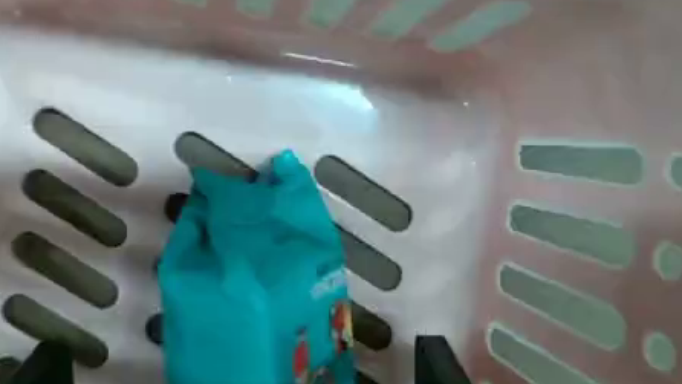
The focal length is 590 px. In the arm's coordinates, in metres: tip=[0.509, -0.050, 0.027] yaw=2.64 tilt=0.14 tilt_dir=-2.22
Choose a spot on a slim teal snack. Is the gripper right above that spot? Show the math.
Slim teal snack: at (248, 355)
Where the gripper would land: (249, 343)
Gap right in the image ≈ 0.001 m
Gap up in the image ≈ 0.007 m, ignoring height (the point only appears below the landing spot because of the viewpoint)
Image right, in the arm's axes = (cos(yaw), sin(yaw)) = (cos(2.64), sin(2.64)) = (-0.877, 0.481)
Image up, in the arm's axes = (-sin(yaw), cos(yaw)) = (-0.481, -0.877)
Move = gap right · image right + gap up · image up = 0.001 · (-0.877, 0.481) + 0.007 · (-0.481, -0.877) = (-0.004, -0.006) m
New position = tip + move = (0.509, -0.050) + (-0.004, -0.006) = (0.505, -0.056) m
Length of the move = √((-0.004)² + (-0.006)²) = 0.007 m
Lined up (within 0.02 m)? 0.007 < 0.02, so yes
